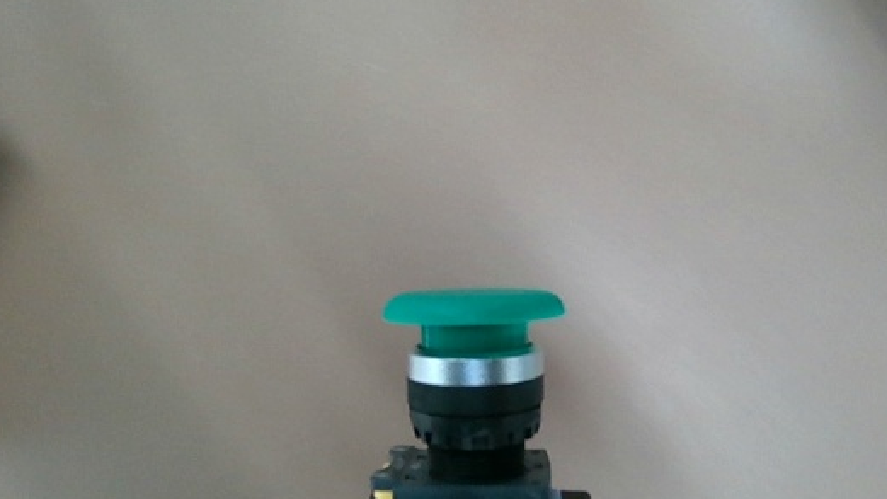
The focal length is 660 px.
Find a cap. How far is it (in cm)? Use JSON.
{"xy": [475, 309], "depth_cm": 12.5}
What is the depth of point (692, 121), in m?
0.349
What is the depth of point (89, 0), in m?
0.375
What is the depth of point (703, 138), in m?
0.349
